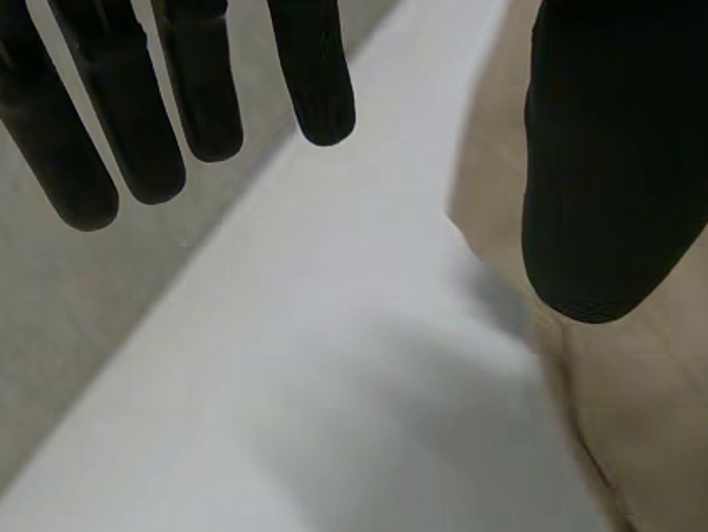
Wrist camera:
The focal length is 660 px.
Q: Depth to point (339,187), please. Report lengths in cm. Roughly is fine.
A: I'd say 47 cm.
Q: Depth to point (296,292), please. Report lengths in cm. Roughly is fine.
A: I'd say 41 cm.
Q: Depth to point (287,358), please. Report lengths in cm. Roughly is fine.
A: I'd say 37 cm.
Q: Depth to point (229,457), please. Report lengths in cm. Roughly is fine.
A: I'd say 34 cm.
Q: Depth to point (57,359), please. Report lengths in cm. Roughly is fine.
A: I'd say 54 cm.
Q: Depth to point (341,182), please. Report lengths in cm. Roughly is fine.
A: I'd say 48 cm.
